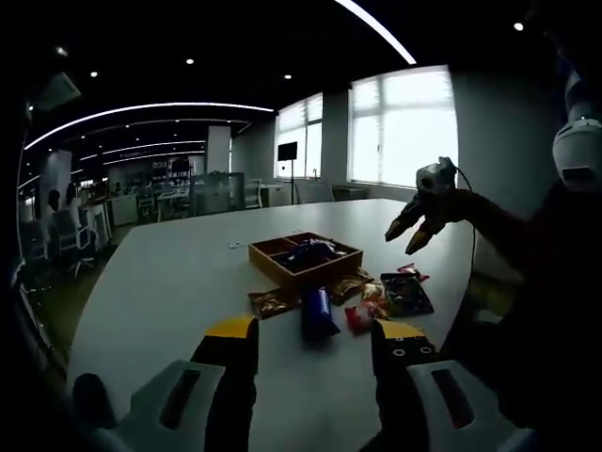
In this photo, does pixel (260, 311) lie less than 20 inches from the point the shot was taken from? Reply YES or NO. YES
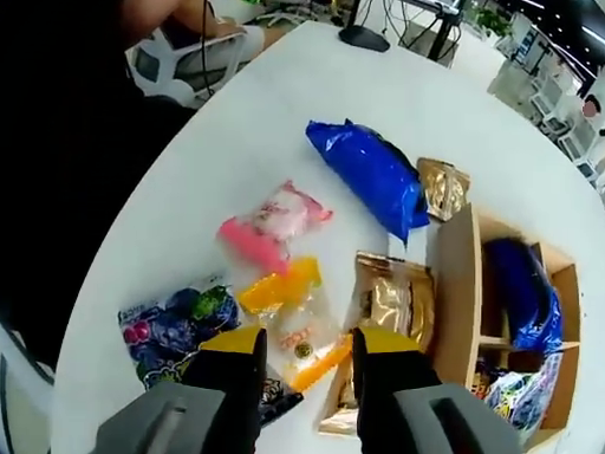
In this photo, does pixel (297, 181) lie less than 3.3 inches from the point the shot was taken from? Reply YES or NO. NO
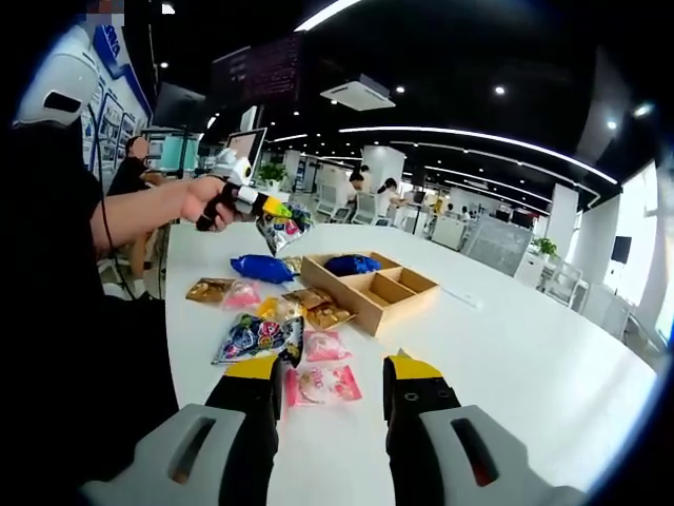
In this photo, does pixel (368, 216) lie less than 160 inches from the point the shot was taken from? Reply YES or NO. YES
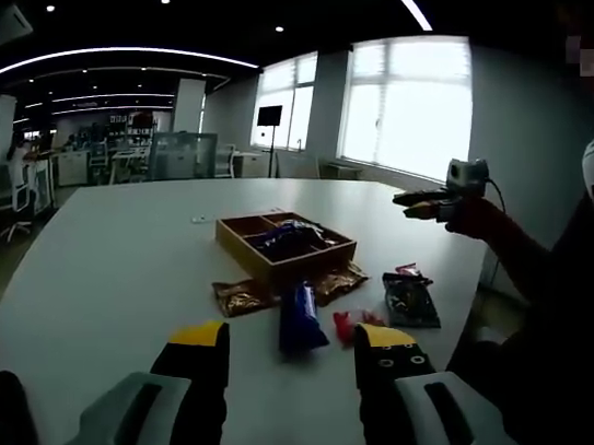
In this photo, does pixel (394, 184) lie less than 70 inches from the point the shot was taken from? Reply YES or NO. NO
